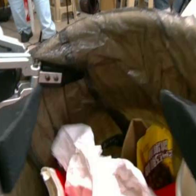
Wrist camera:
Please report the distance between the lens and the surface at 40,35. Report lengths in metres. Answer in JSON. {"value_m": 1.806}
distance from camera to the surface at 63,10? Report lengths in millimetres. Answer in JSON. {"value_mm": 2321}
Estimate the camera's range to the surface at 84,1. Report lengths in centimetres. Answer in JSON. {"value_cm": 259.6}
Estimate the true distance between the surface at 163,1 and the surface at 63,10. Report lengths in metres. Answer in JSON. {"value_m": 1.265}
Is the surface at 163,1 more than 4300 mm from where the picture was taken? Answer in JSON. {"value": false}
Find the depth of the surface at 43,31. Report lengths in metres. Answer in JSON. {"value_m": 1.707}
